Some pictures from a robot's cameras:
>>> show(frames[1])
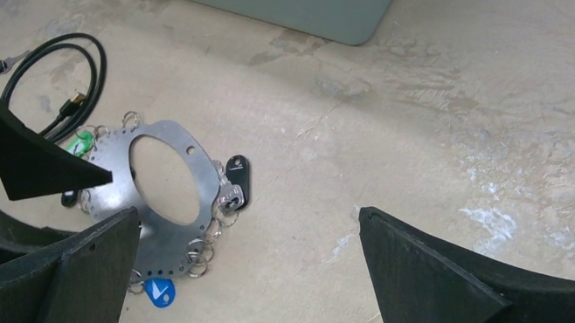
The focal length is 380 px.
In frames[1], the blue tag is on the left.
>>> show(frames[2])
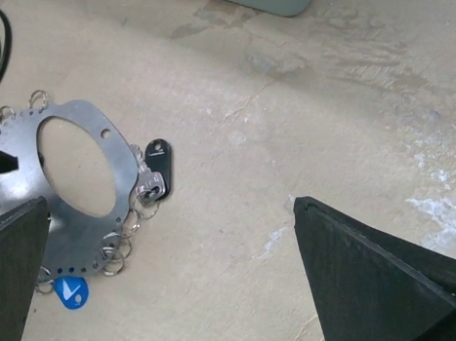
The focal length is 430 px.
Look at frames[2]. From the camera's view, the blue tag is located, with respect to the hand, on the left.
